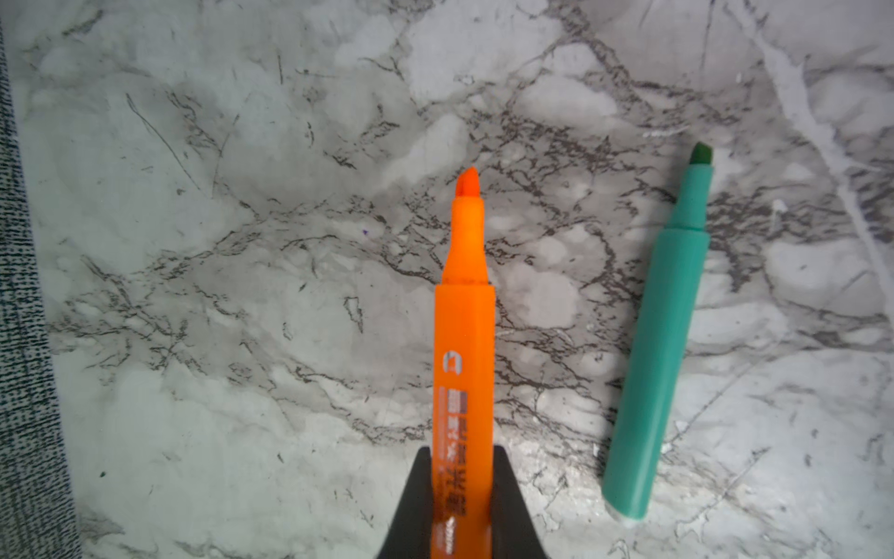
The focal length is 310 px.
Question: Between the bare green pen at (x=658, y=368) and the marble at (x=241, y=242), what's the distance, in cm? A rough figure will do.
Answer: 18 centimetres.

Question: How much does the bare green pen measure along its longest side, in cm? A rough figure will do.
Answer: 12 centimetres.

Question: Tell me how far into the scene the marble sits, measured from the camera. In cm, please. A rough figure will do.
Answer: 15 centimetres.

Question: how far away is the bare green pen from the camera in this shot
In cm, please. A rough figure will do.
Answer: 10 centimetres.

